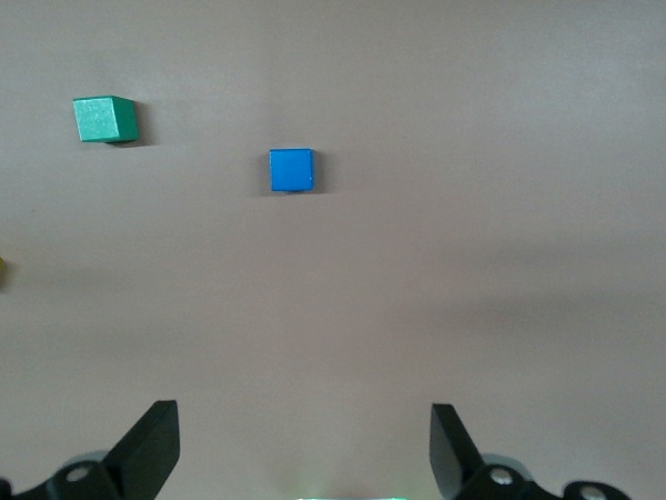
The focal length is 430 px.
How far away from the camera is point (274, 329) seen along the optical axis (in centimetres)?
60.3

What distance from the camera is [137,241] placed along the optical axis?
0.58 meters

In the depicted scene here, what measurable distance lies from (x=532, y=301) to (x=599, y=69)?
0.30m

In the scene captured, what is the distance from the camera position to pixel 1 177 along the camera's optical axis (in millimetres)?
569

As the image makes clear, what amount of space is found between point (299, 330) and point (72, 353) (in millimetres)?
332

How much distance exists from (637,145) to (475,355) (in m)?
0.34

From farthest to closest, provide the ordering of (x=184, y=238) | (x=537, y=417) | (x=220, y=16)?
(x=537, y=417) > (x=184, y=238) > (x=220, y=16)

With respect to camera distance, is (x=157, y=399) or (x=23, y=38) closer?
(x=23, y=38)

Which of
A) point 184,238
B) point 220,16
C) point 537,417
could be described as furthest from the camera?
point 537,417

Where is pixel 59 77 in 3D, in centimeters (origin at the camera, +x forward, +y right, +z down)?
(54.2, -34.3, -21.7)

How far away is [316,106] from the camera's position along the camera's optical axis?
0.54m

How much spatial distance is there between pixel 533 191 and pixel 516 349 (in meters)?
0.22

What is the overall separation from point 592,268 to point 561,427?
24.3 cm

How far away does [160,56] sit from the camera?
53.3 centimetres

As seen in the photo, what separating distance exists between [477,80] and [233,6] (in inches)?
12.23

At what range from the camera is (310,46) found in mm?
527

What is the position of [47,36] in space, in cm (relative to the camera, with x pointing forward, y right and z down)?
(53.2, -35.1, -26.3)

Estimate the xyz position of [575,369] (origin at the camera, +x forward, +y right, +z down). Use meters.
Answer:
(0.603, 0.347, 0.171)

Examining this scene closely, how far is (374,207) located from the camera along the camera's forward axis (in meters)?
0.56

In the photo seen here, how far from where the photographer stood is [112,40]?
1.744ft

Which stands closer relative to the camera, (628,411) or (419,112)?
(419,112)

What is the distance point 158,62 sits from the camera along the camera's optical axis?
1.755ft

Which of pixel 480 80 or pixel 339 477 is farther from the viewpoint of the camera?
pixel 339 477
